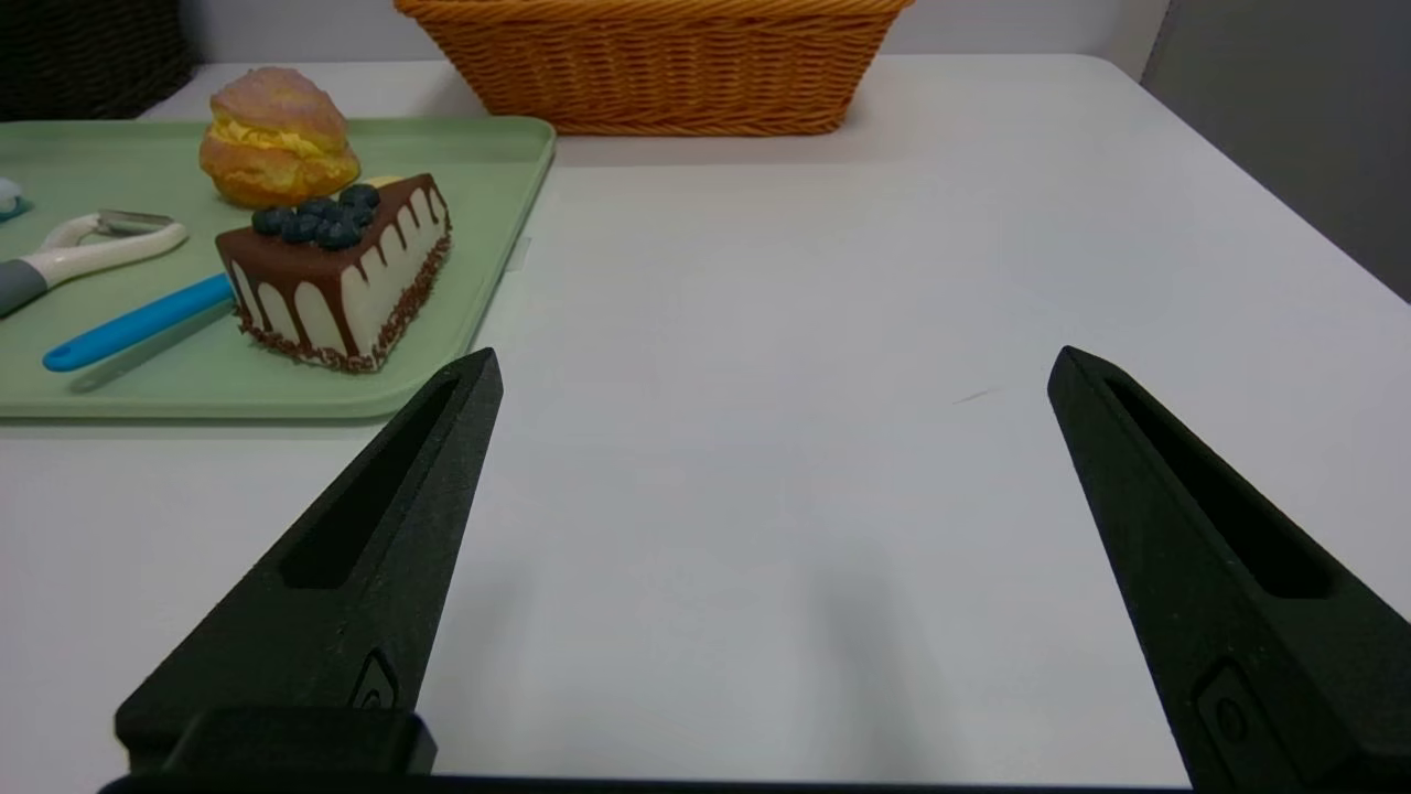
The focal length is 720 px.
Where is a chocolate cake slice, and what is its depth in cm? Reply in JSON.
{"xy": [331, 290], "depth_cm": 25.1}
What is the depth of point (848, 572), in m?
0.21
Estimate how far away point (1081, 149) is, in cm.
42.4
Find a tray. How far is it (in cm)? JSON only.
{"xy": [90, 167], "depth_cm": 41.9}
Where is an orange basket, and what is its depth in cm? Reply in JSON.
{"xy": [620, 67], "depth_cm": 41.1}
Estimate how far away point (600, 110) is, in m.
0.44
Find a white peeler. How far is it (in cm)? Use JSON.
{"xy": [149, 235], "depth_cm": 34.1}
